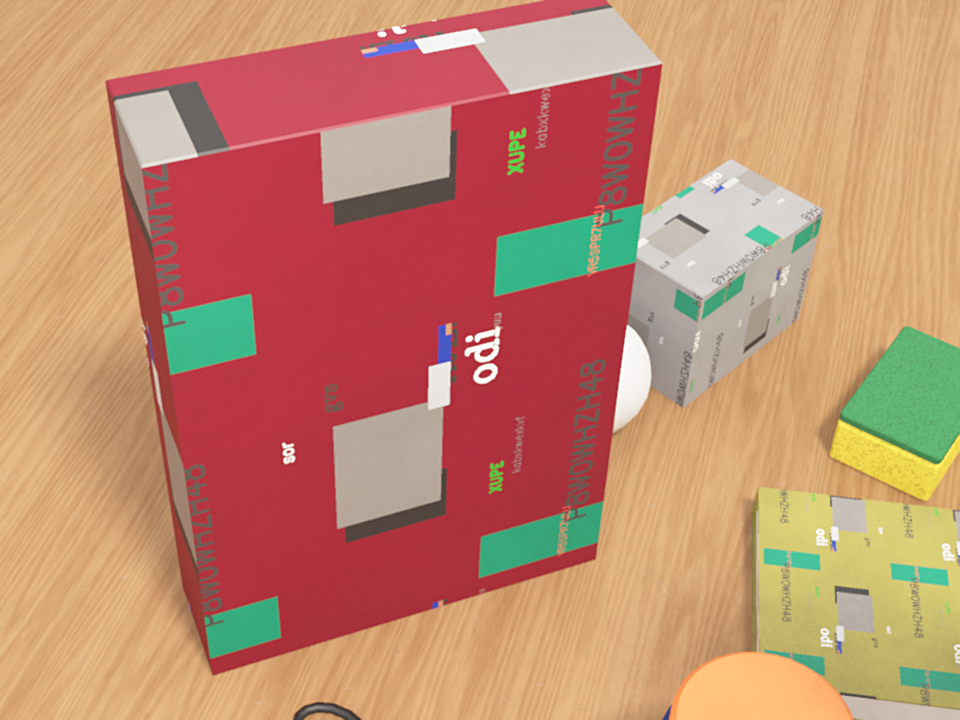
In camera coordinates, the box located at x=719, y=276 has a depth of 79.7 centimeters.
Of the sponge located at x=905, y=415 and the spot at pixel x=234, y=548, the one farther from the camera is the sponge located at x=905, y=415.
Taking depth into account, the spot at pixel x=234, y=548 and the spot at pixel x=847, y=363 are 38.9 centimeters apart.
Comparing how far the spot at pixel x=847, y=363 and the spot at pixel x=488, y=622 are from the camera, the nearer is the spot at pixel x=488, y=622.
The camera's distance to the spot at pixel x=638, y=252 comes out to 80.9 centimeters.
